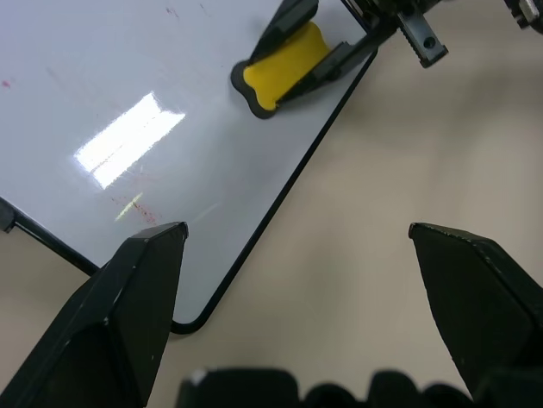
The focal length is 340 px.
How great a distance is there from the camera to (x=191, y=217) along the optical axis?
0.585 ft

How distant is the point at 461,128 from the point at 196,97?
0.197 m

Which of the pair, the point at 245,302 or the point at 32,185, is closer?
the point at 32,185

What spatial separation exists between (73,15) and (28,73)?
1.55 inches

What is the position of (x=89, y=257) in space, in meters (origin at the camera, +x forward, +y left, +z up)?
(0.149, 0.080, -0.024)

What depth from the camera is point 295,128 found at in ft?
0.745

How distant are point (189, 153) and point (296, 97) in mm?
77

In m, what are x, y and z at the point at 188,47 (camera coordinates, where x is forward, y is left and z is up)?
(0.198, 0.049, 0.091)

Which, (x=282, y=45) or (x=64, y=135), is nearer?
(x=64, y=135)

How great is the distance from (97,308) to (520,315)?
0.250 ft

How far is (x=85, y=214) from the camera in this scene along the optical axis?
15.3 cm

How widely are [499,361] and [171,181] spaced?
153 millimetres

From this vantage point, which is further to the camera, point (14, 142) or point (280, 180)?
point (280, 180)

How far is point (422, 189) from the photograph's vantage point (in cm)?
23.2

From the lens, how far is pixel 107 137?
0.165 meters

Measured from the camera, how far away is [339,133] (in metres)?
0.255

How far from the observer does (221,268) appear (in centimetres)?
18.1

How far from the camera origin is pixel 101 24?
6.86 inches

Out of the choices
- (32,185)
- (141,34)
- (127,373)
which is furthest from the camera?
(141,34)

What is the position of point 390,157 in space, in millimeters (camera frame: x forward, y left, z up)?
(245, -86, 34)

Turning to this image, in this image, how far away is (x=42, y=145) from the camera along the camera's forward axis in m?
0.150

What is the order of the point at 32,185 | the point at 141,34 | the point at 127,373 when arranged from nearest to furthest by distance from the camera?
the point at 127,373 < the point at 32,185 < the point at 141,34

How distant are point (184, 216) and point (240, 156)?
0.050m
